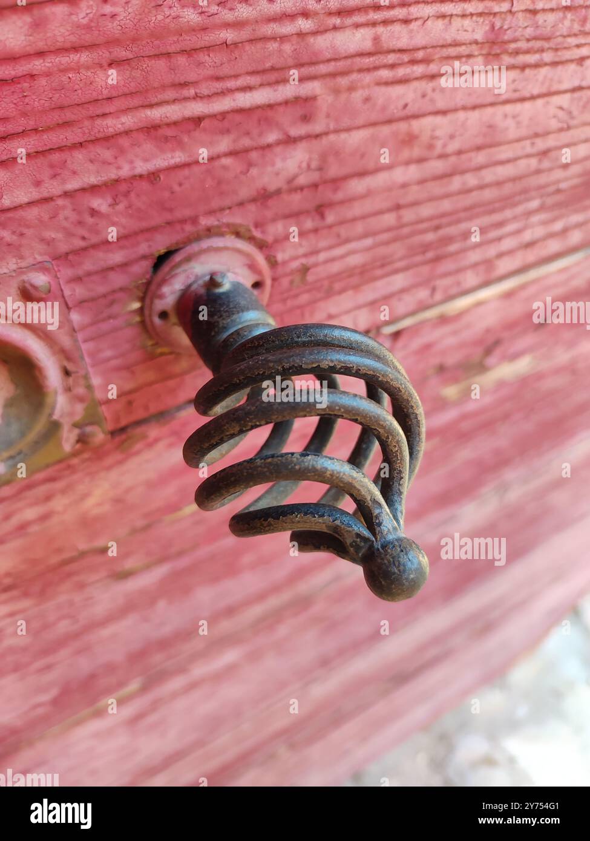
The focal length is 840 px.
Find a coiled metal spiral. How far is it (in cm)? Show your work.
Location: (312, 465)
Edges: (211, 291), (416, 591)
Size in pixels = sqrt((416 - 211)^2 + (591 - 291)^2) = 363 px
Physical size ≈ 8.0 cm
Depth = focal length * physical size / size in pixels = 840 * 8.0 / 363 = 18.5 cm
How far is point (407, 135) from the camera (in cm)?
24.4
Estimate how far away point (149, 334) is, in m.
0.236
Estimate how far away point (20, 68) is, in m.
0.181
